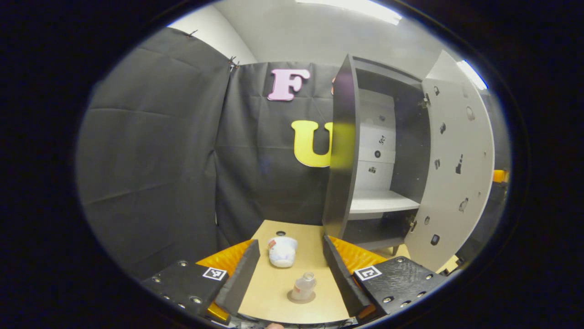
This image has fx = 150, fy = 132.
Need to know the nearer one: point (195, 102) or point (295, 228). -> Point (195, 102).
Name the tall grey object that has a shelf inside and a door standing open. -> It is a cabinet.
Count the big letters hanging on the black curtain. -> There are two big letters on the black curtain.
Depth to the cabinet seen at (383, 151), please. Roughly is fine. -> 0.72 meters.
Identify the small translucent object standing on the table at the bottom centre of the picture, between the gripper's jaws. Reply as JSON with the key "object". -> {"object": "small translucent bottle"}
